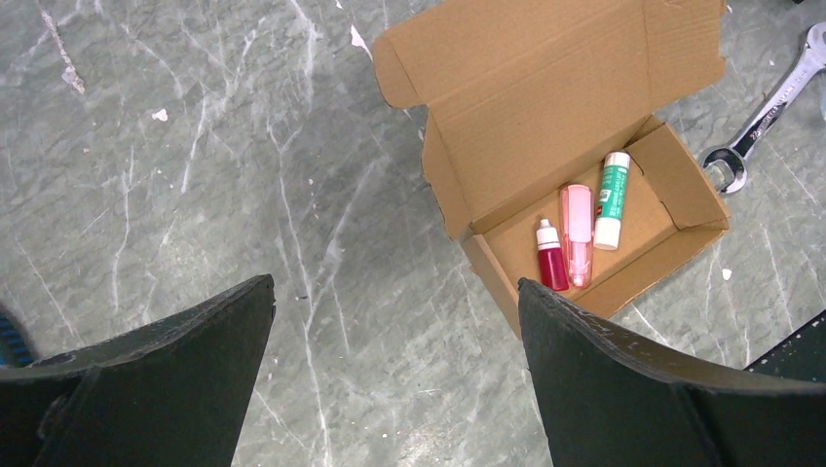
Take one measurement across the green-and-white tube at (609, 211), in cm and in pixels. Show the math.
Real size: about 8.4 cm
Edge pixels: (605, 249), (618, 151)
Size in the image = sqrt((618 - 605)^2 + (249 - 151)^2) = 99 px
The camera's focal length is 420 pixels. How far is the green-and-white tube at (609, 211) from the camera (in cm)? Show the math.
Distance = focal length * real size / size in the image = 420 * 8.4 / 99 = 35.6 cm
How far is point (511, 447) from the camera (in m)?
0.328
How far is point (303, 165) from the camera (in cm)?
34.9
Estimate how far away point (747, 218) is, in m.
0.376
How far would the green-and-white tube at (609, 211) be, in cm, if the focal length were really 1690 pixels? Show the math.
Distance = focal length * real size / size in the image = 1690 * 8.4 / 99 = 143.4 cm
